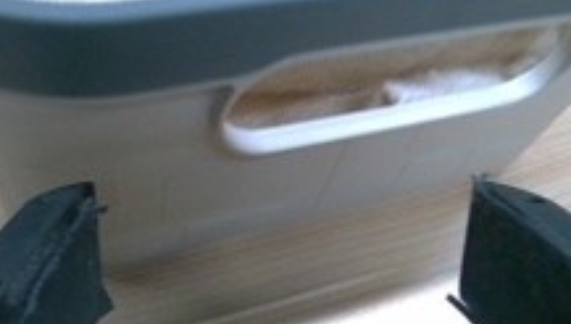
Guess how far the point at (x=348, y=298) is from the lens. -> 0.162 m.
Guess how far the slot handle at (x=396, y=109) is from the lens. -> 0.134 m.
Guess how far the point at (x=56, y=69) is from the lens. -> 0.082 m.
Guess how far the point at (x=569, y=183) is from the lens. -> 0.208 m.
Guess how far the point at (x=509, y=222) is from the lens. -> 0.093 m.
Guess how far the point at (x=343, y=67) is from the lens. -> 0.125 m.
